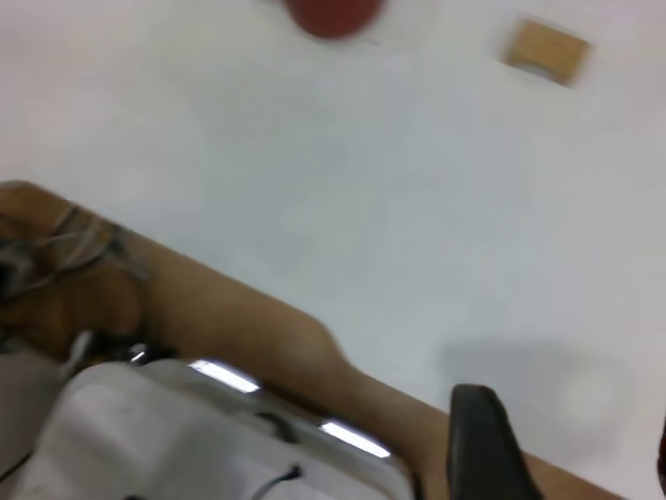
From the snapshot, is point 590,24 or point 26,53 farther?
point 26,53

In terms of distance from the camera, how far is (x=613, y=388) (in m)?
0.505

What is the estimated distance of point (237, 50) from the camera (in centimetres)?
58.5

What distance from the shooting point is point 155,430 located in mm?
475

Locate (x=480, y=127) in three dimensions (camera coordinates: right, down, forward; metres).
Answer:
(0.131, -0.109, 0.544)

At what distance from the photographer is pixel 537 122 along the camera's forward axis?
53.7 centimetres

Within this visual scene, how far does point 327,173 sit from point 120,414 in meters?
0.260

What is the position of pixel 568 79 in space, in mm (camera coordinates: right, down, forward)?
(195, -142, 517)

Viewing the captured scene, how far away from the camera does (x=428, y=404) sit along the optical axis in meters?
0.534

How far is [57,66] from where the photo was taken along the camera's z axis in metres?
0.610

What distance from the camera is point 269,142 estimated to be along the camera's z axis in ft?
1.872

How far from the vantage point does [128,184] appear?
58.5cm

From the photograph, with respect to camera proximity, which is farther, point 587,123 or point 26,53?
point 26,53

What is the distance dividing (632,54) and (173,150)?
1.326 ft

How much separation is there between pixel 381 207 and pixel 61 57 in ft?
1.116

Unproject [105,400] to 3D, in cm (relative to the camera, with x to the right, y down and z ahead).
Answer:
(-16.9, 11.1, 48.7)

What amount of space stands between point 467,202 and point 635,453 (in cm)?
23.6

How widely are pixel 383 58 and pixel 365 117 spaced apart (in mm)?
54

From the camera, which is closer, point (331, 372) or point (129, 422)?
point (129, 422)

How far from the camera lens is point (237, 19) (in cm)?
58.8

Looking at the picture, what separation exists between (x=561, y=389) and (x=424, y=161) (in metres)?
0.218
